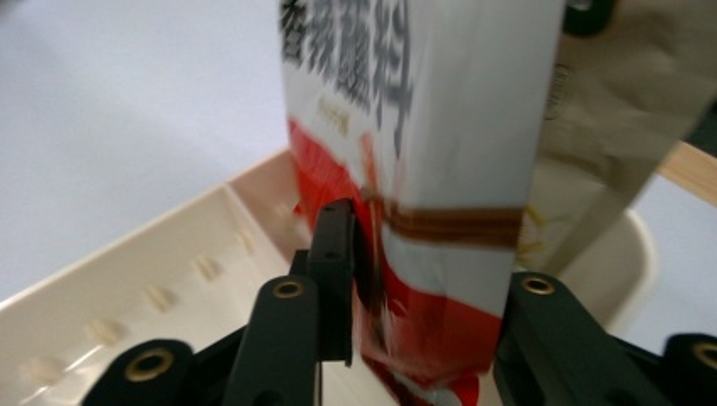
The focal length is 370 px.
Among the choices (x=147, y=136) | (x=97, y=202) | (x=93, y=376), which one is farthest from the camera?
(x=147, y=136)

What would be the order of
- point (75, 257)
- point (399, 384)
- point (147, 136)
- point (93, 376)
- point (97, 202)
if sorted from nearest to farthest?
1. point (399, 384)
2. point (93, 376)
3. point (75, 257)
4. point (97, 202)
5. point (147, 136)

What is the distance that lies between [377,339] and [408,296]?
0.023 m

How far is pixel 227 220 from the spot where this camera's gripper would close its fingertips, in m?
0.101

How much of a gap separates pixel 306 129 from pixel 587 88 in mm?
84

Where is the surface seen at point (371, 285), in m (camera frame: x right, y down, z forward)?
(0.003, 0.018, 0.079)

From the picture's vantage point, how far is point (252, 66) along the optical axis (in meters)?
0.297

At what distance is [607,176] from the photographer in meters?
0.106

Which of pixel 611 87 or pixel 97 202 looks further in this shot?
pixel 97 202

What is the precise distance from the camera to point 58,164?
0.236 metres

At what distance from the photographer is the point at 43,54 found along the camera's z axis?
0.296 m

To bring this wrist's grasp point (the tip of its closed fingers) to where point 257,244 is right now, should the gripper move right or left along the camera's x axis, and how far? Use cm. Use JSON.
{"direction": "left", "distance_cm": 6.3}

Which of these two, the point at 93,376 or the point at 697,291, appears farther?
the point at 697,291

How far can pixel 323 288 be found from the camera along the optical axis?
0.239 feet

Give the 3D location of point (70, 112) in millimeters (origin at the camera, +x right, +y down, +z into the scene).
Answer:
(-207, -65, 262)

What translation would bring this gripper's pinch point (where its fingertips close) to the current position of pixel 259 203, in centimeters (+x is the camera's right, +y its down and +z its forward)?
(-6.0, -0.6, 7.9)

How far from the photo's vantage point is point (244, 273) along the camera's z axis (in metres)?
0.194

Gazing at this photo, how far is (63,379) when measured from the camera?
162mm

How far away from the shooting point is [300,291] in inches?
2.67

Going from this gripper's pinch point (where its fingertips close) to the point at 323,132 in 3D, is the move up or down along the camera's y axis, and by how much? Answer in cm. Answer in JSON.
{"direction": "up", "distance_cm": 2.7}

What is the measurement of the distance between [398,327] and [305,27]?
0.082 metres

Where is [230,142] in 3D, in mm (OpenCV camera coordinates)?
(-87, -41, 250)

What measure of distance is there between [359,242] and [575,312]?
47 millimetres

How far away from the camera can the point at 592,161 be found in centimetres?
10.6

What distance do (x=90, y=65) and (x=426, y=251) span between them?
0.347 m

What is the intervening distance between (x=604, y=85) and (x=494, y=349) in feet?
0.246
